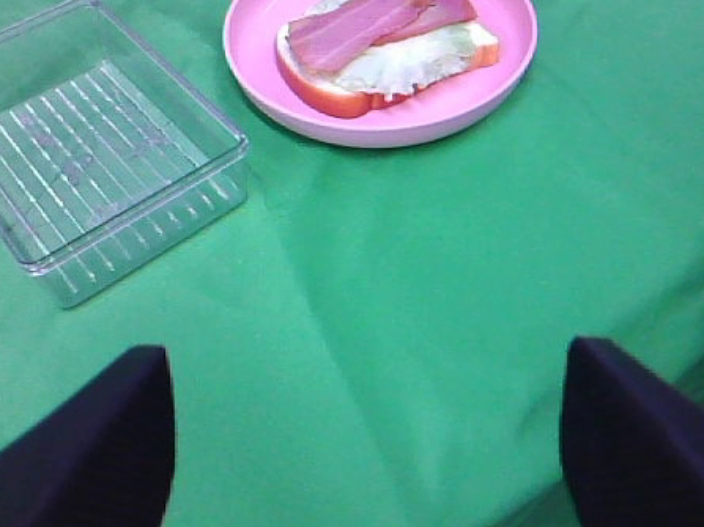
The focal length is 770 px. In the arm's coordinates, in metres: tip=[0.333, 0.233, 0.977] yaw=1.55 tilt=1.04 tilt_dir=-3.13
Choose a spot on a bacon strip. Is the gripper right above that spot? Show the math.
Bacon strip: pixel (326, 41)
Going straight down, the gripper lands: below the image
Gap right in the image ~ -0.029 m
Gap up in the image ~ 0.346 m
Image right, in the arm's axes = (cos(yaw), sin(yaw)) = (cos(1.55), sin(1.55)) = (0.021, 1.000)
Image up, in the arm's axes = (-sin(yaw), cos(yaw)) = (-1.000, 0.021)
Move = gap right * image right + gap up * image up = -0.029 * (0.021, 1.000) + 0.346 * (-1.000, 0.021) = (-0.347, -0.022) m
Goal = tip + move = (0.333, 0.233) + (-0.347, -0.022) = (-0.014, 0.211) m
Distance to move = sqrt((-0.347)**2 + (-0.022)**2) = 0.348 m
Lined up (within 0.02 m)? 0.348 >= 0.02, so no
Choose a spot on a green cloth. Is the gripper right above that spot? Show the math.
Green cloth: pixel (369, 327)
Going straight down, the gripper lands: below the image
Gap right in the image ~ -0.002 m
Gap up in the image ~ 0.148 m
Image right, in the arm's axes = (cos(yaw), sin(yaw)) = (cos(1.55), sin(1.55)) = (0.021, 1.000)
Image up, in the arm's axes = (-sin(yaw), cos(yaw)) = (-1.000, 0.021)
Move = gap right * image right + gap up * image up = -0.002 * (0.021, 1.000) + 0.148 * (-1.000, 0.021) = (-0.148, 0.001) m
Goal = tip + move = (0.333, 0.233) + (-0.148, 0.001) = (0.185, 0.234) m
Distance to move = sqrt((-0.148)**2 + 0.001**2) = 0.148 m
Lined up (within 0.02 m)? 0.148 >= 0.02, so no
